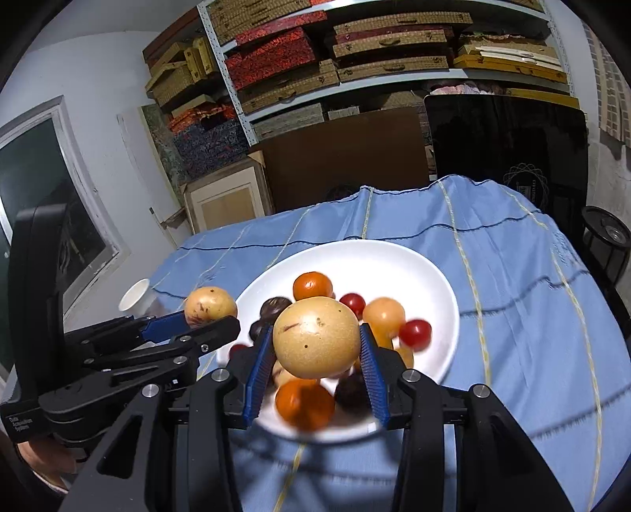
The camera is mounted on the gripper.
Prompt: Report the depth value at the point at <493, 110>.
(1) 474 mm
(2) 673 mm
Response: (2) 673 mm

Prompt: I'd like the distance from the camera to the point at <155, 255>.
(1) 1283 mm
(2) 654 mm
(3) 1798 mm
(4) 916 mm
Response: (1) 1283 mm

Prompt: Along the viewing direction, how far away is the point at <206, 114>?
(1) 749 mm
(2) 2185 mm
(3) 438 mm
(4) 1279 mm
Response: (4) 1279 mm

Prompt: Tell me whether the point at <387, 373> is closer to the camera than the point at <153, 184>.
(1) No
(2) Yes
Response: (2) Yes

